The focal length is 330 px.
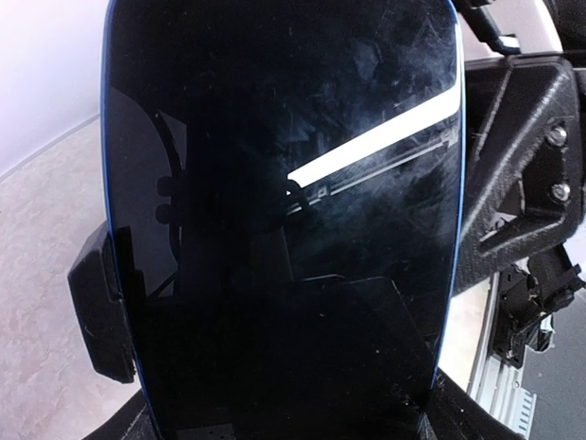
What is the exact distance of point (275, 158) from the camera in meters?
0.058

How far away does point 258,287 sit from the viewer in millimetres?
62

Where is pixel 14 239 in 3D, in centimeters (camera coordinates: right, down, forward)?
(-35.8, 2.6, 32.5)

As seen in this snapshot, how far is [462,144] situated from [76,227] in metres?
0.435

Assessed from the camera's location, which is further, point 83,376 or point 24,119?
point 24,119

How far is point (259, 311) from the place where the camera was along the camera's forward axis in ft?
0.207

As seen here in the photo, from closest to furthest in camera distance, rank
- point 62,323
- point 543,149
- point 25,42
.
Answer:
point 543,149
point 62,323
point 25,42

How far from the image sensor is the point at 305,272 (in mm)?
63

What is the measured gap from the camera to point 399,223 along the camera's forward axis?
0.207 ft

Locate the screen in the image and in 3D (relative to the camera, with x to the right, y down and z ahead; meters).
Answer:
[281,180], at (-0.002, -0.007, 0.059)

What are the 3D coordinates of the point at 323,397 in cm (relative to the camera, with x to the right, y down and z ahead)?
(0.7, 4.1, 6.9)

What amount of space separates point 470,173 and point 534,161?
3.8 cm

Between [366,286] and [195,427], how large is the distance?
0.053 metres

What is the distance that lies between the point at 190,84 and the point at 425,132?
0.147ft

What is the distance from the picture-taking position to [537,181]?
96 mm

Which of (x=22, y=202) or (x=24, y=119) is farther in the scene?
(x=24, y=119)

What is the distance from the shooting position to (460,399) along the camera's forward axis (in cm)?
6.7

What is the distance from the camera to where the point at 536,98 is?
0.250 feet
